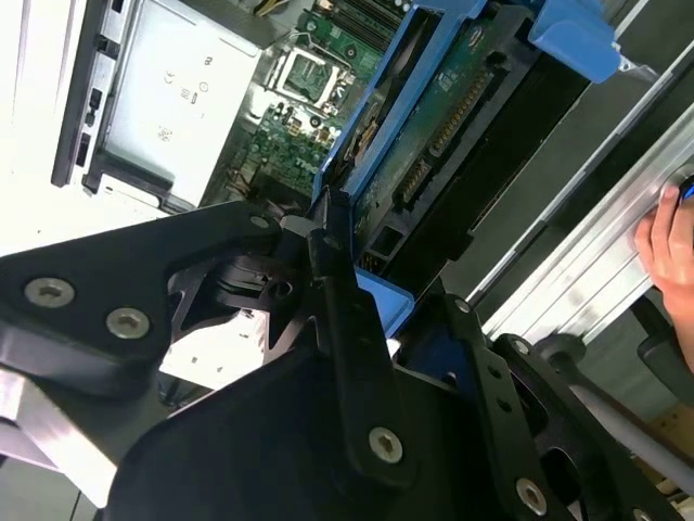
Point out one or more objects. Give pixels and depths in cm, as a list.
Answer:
- disk (445, 130): 11.2 cm

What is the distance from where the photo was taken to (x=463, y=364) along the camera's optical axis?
0.097 metres

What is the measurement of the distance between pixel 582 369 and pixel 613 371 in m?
0.143

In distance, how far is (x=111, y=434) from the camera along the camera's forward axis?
0.199 ft

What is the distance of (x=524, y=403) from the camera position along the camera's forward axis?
0.350ft

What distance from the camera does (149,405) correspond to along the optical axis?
67mm

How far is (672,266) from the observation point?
48.1cm

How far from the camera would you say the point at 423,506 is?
0.209ft

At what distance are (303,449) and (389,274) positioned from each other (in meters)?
0.072

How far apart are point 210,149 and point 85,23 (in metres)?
0.103

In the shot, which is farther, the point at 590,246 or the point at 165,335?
the point at 590,246

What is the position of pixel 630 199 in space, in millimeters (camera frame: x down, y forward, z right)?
(-70, 500, 335)

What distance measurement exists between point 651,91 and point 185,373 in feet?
2.164

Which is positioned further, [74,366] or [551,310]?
[551,310]

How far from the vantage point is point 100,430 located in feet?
0.199

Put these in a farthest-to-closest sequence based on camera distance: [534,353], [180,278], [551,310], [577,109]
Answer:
1. [551,310]
2. [577,109]
3. [534,353]
4. [180,278]

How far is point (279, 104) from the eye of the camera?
42.7 centimetres

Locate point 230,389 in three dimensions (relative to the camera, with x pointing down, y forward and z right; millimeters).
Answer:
(21, 69, -18)
